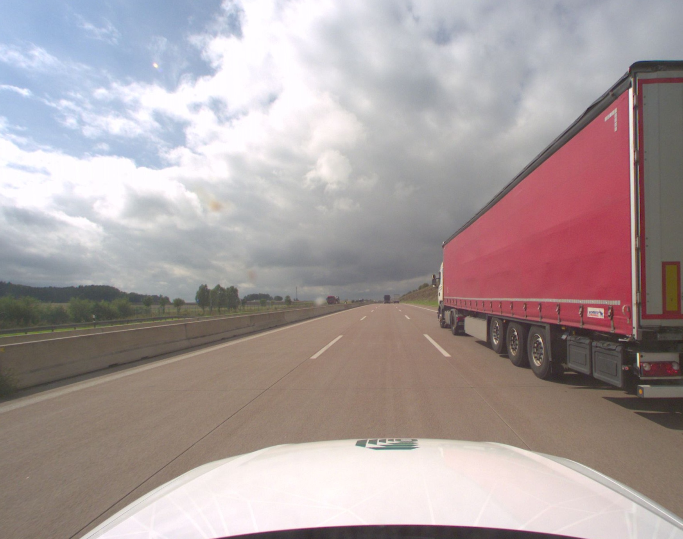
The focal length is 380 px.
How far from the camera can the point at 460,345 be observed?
11.5 meters

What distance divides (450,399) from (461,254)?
8737 mm

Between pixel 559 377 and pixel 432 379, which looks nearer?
pixel 559 377

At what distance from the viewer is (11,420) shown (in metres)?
5.43

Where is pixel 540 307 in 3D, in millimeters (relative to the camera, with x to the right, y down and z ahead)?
(3543, 661, 6349)

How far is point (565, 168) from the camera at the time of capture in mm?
5562

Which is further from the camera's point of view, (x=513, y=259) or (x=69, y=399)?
(x=513, y=259)

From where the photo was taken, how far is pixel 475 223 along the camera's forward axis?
442 inches

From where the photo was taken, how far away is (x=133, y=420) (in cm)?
510

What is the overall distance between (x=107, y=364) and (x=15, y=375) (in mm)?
2258

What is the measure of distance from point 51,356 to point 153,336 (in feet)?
10.6

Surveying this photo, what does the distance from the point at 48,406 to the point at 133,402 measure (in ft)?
4.07

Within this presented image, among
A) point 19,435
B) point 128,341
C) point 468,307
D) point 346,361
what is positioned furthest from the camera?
point 468,307

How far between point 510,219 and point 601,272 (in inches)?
143

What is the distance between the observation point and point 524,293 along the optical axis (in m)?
7.14

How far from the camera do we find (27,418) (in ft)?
17.9

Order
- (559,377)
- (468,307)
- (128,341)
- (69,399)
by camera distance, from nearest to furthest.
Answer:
(559,377), (69,399), (128,341), (468,307)

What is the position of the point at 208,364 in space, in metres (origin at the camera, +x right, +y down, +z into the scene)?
(-3.10, 2.27, 9.30)

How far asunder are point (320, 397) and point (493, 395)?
2.64 metres

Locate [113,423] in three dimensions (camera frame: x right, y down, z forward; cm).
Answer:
(-285, 194, 503)

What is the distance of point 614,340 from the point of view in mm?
4597

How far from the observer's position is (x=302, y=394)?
6.08 meters

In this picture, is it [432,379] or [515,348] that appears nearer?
[432,379]
